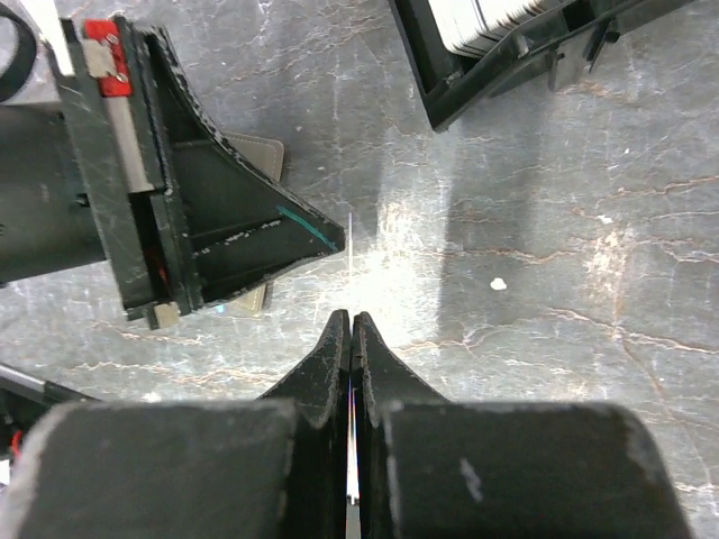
Operator: Tell me which of the spot at [487, 266] and the spot at [609, 144] sits nearer to the lens.
Robot: The spot at [609, 144]
Operator: How far is the spot at [466, 359] from where the picture was taken? I need it in millimetres.
Robot: 231 mm
Operator: Looking at this photo, what's the depth of the spot at [491, 377]? I need it in millimetres.
Robot: 228 mm
Operator: What is the depth separation between the spot at [321, 355] and the spot at [502, 376], the farther of the two? I need it in millimetres.
Robot: 120 mm
Operator: Say the depth of the spot at [534, 477]. I need it in millimetres.
Robot: 31 mm
